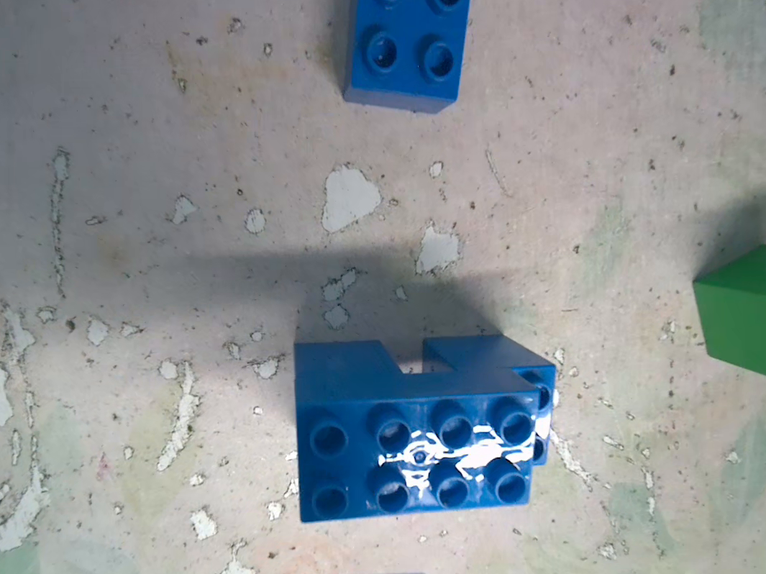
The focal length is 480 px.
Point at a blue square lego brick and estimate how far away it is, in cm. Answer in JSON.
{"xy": [408, 2], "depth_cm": 13.1}
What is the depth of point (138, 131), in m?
0.146
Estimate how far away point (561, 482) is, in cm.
20.1
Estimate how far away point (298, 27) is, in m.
0.145
